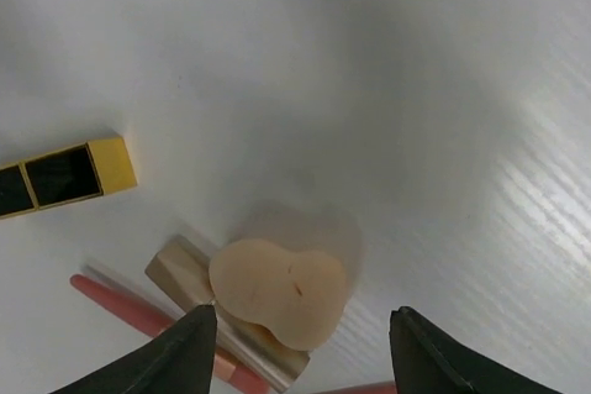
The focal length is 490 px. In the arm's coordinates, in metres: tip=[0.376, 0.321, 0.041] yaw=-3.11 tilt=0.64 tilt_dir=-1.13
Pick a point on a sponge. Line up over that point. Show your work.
Sponge: pixel (278, 292)
Where the gripper would land: (324, 284)
Offset right in the picture ≈ -0.016 m
Offset up in the picture ≈ -0.003 m
Picture right, in the arm's axes = (cos(yaw), sin(yaw)) = (cos(-3.11), sin(-3.11)) = (-1.000, -0.032)
Picture up, in the arm's axes = (-sin(yaw), cos(yaw)) = (0.032, -1.000)
Move = offset right * picture right + offset up * picture up = -0.016 * (-1.000, -0.032) + (-0.003) * (0.032, -1.000) = (0.016, 0.004) m
New position = tip + move = (0.376, 0.321) + (0.016, 0.004) = (0.392, 0.325) m
Distance to move = sqrt(0.016^2 + 0.004^2) = 0.016 m
Lined up before the move (within 0.02 m)? 0.016 < 0.02, so yes
